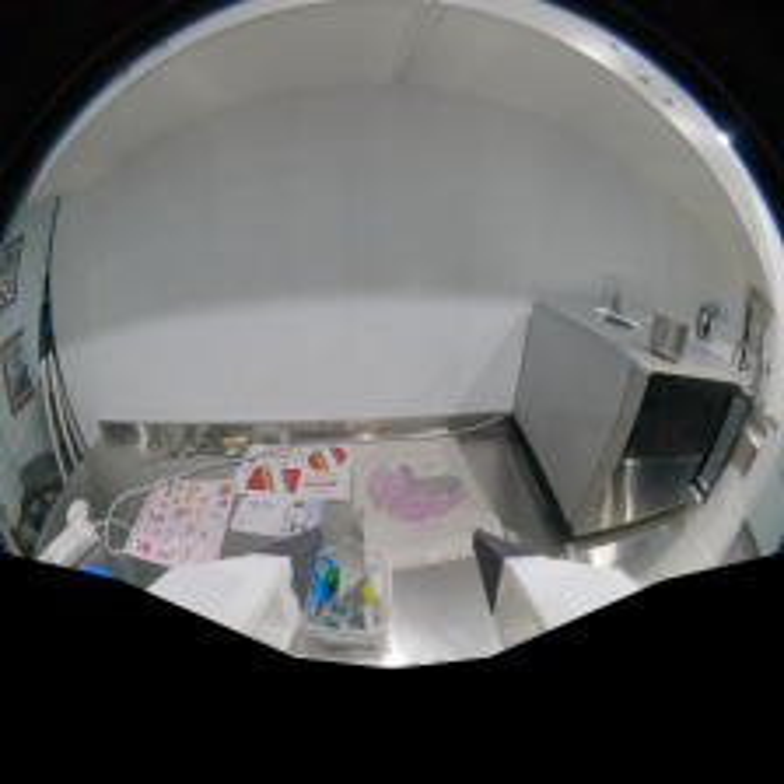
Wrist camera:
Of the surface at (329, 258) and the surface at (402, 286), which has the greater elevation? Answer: The surface at (329, 258)
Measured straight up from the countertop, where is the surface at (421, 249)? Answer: About 380 millimeters
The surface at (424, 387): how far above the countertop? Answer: About 103 millimeters
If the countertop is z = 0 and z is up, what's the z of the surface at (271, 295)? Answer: About 305 millimeters
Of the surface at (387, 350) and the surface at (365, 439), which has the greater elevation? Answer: The surface at (387, 350)
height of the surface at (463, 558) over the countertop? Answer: About 0 millimeters
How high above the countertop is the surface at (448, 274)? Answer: About 336 millimeters
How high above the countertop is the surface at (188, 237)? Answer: About 452 millimeters
